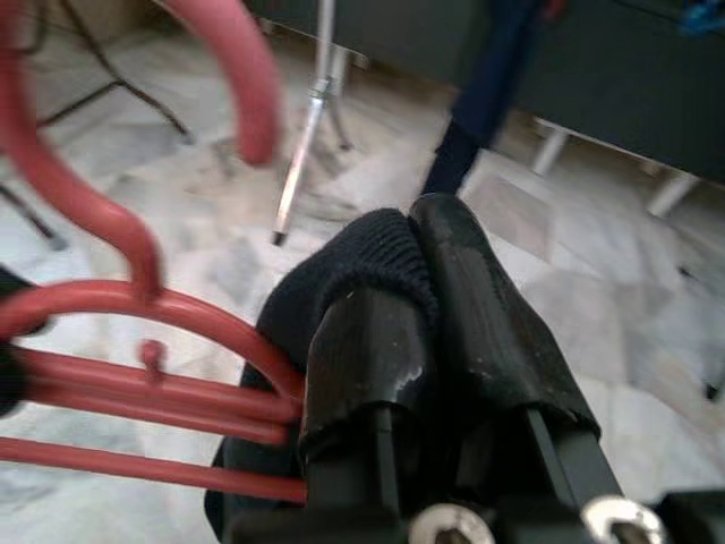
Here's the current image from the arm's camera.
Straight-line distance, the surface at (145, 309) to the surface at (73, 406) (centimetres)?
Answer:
5.2 cm or so.
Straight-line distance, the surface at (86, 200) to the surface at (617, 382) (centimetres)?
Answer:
108.9 cm or so.
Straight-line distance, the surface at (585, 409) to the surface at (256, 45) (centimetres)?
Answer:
7.8 cm or so.
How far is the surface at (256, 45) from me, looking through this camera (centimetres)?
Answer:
I'd say 7.1 cm.
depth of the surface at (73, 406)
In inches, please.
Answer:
That's 5.3 in.
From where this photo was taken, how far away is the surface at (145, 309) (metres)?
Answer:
That's 0.109 m.
